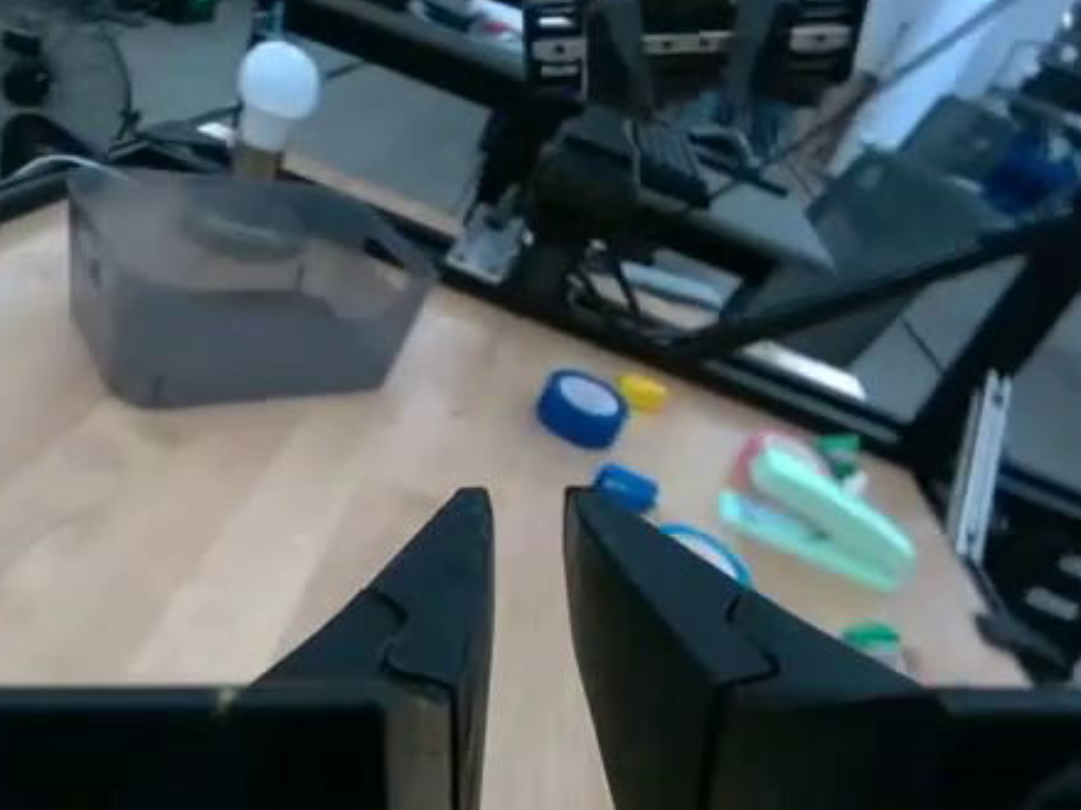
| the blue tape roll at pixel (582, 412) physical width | 5.8 cm |
